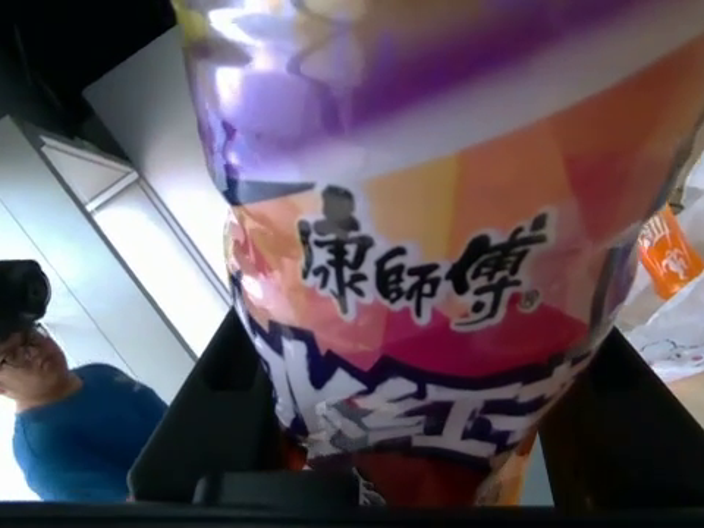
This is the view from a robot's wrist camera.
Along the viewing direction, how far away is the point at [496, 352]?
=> 0.065 meters
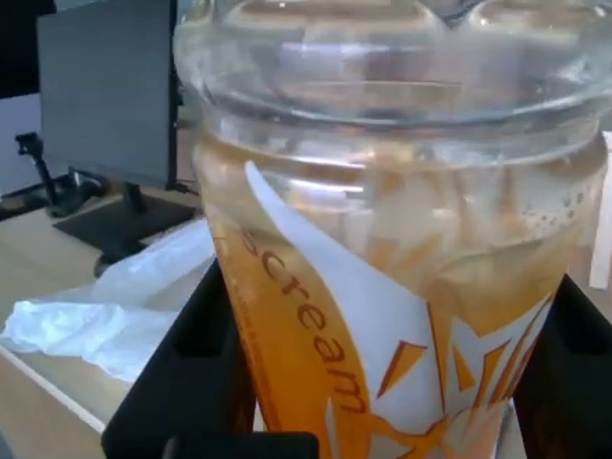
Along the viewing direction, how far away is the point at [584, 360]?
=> 0.074 meters
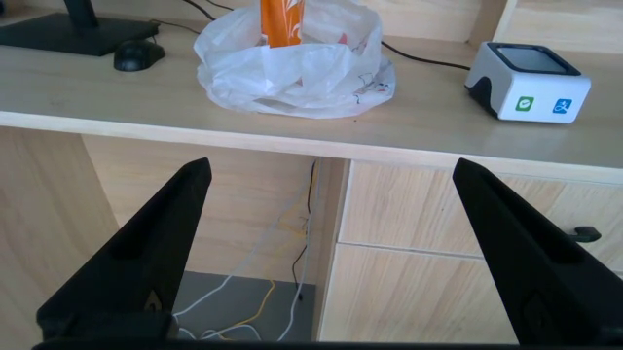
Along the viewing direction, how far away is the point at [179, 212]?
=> 0.101 meters
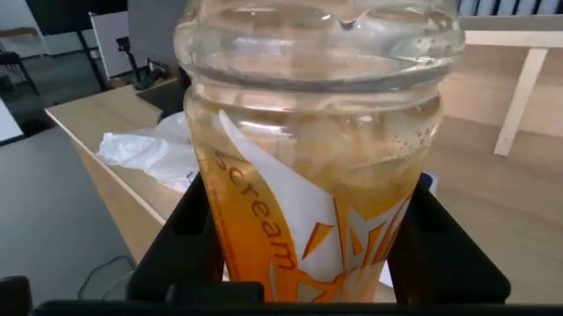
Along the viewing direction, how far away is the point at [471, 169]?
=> 0.413 meters
